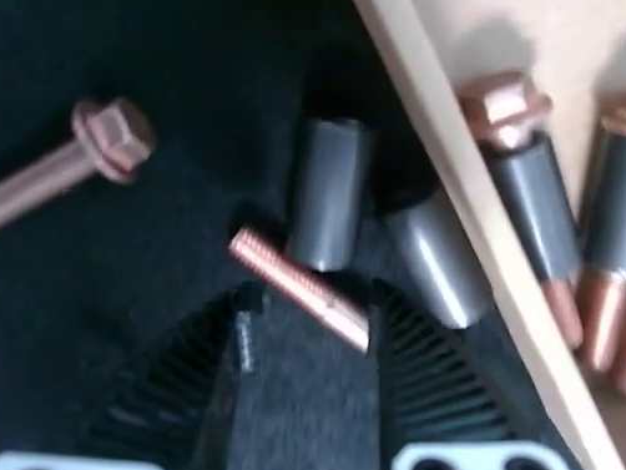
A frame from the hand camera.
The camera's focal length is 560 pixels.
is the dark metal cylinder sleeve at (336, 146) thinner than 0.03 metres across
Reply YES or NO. YES
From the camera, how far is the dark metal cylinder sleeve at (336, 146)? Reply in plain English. Measured from the camera, the dark metal cylinder sleeve at (336, 146) is 0.125 metres away.
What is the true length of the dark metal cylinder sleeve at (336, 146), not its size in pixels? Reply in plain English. A ruler laid along the dark metal cylinder sleeve at (336, 146) would read about 0.035 metres.
